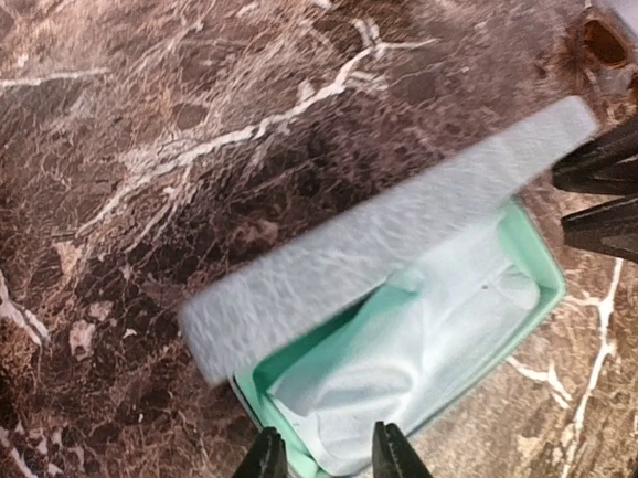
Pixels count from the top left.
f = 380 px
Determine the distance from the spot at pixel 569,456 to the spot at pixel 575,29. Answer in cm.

36.5 centimetres.

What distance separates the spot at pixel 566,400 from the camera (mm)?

173 millimetres.

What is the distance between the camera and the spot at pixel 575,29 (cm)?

27.1 centimetres.

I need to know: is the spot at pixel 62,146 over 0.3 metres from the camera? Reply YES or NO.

NO.

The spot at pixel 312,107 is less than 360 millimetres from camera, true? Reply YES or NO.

YES.

